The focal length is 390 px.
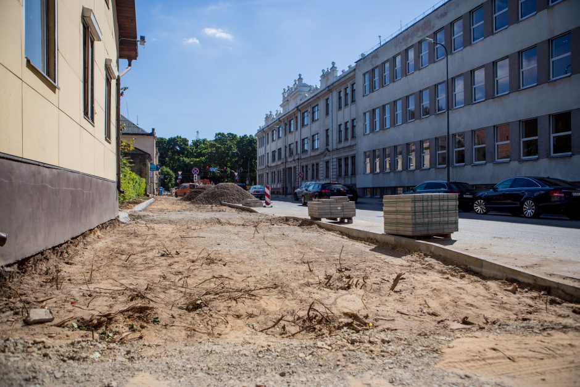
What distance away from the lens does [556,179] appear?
14500mm

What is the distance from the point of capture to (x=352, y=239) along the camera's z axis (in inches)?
363

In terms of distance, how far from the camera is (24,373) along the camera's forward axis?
241 cm

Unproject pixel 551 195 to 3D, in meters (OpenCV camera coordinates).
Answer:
(9.12, 0.09, 13.77)

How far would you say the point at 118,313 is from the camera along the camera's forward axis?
3525 millimetres

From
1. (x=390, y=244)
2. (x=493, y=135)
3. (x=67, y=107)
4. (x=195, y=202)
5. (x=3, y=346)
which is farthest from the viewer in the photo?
(x=195, y=202)

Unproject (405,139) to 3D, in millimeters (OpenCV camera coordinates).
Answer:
(9005, -4226, 30719)

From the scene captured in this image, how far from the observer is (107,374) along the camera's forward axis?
2.56 meters

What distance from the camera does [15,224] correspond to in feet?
13.1

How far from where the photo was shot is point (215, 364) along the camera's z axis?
9.12ft

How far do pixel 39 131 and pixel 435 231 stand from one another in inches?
277

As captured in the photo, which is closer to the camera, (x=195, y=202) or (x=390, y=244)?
(x=390, y=244)

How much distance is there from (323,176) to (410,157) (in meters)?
16.5

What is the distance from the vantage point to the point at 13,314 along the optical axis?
3.22 meters

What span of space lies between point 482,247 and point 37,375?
7137mm

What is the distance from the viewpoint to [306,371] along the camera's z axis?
2.70m

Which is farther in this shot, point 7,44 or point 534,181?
point 534,181

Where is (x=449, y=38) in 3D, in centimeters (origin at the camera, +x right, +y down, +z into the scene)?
(1063, -1032, 2630)

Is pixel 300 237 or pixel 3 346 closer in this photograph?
pixel 3 346

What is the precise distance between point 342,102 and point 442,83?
15579mm

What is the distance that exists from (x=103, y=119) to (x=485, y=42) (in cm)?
2223

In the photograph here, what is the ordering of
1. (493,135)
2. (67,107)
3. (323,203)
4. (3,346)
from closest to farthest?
(3,346) → (67,107) → (323,203) → (493,135)

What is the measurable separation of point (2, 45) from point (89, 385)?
334 cm
